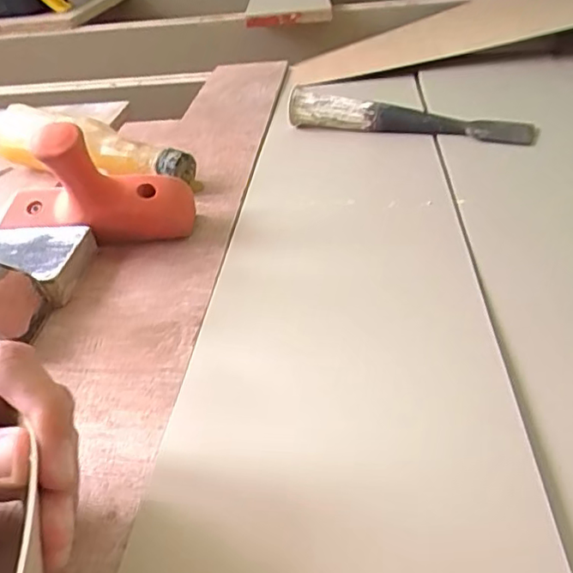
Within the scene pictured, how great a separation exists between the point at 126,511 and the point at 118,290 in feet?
0.516

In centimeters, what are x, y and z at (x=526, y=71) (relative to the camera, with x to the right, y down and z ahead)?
(25.6, -22.9, 62.5)

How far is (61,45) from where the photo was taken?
114.2 centimetres

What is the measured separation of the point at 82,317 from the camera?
13.06 inches

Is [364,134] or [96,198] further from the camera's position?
[364,134]

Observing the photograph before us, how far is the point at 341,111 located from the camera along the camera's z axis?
1.699ft

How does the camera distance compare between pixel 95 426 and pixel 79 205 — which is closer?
pixel 95 426

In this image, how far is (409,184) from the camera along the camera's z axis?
1.381 feet

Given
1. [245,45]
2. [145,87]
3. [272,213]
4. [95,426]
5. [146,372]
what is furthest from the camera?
[245,45]

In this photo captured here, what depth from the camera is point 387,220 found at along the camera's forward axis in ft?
1.295

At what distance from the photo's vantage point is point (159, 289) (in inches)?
13.71

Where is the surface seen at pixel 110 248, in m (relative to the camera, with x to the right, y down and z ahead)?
(-0.118, -0.026, 0.391)

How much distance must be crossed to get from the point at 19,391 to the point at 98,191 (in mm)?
214

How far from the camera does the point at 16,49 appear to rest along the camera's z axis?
117.2 cm

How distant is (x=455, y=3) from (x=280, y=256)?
2.619 ft

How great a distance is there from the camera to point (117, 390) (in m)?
0.281

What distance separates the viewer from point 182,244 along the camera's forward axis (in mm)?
387

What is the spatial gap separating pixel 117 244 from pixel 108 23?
0.923 metres

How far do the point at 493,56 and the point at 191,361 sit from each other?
54.1 centimetres

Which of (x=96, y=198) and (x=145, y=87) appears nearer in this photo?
(x=96, y=198)

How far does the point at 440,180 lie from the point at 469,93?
0.291m

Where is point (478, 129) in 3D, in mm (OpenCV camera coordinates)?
(158, -129, 481)

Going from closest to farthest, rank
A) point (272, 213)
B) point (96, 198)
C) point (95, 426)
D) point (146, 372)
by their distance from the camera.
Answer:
point (95, 426), point (146, 372), point (96, 198), point (272, 213)
